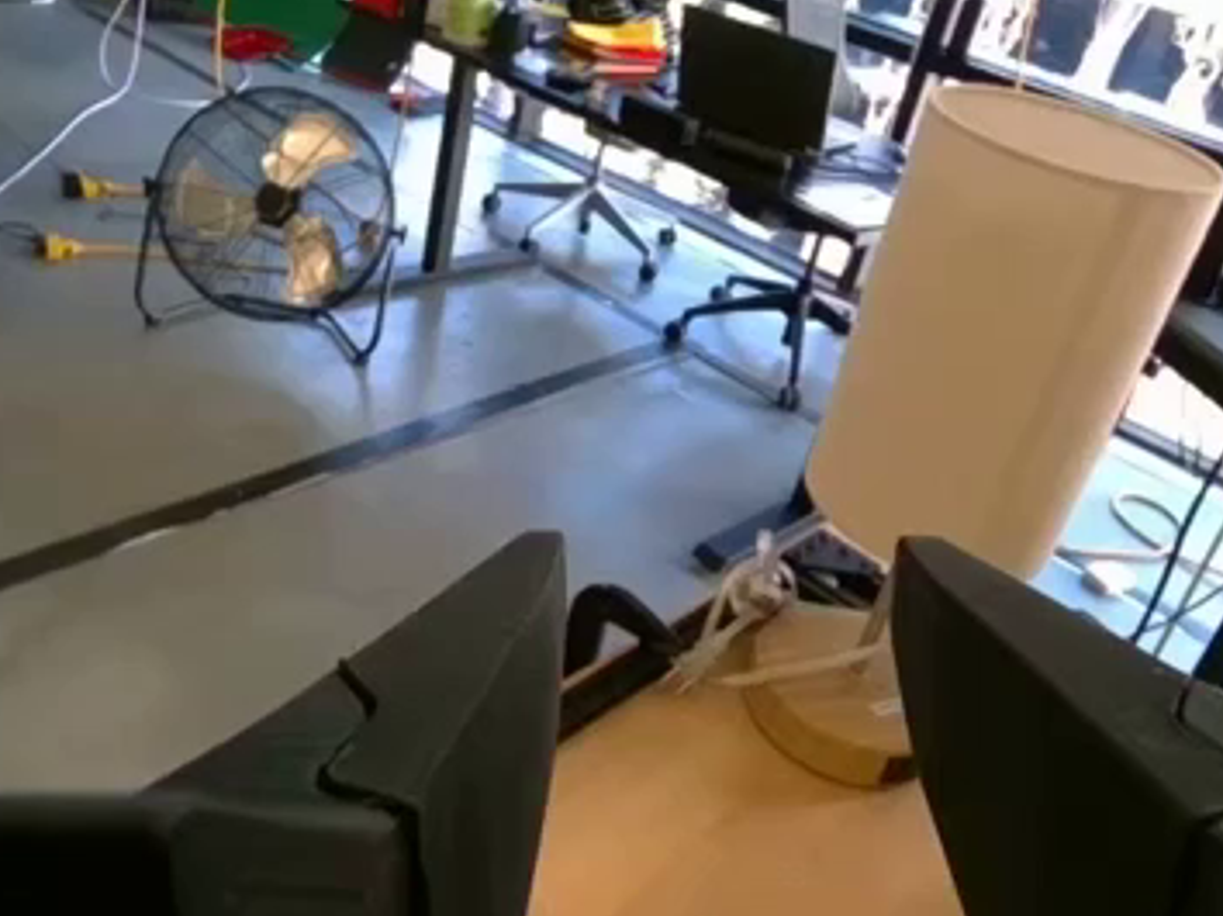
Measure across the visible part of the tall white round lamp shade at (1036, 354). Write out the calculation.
Physical span ≈ 15.1 cm
Endpoints: (861, 290), (1133, 390)
Span in the image = √((1133 − 861)² + (390 − 290)²) = 290 px
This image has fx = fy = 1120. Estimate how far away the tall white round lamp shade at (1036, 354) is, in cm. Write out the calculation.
Distance = focal length × physical span / span in the image = 1120 × 15.1 / 290 = 58.3 cm
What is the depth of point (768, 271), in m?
3.717
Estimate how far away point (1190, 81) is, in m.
3.077
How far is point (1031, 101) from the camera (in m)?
0.596
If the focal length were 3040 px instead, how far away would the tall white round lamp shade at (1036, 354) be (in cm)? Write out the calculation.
Distance = focal length × physical span / span in the image = 3040 × 15.1 / 290 = 158.3 cm
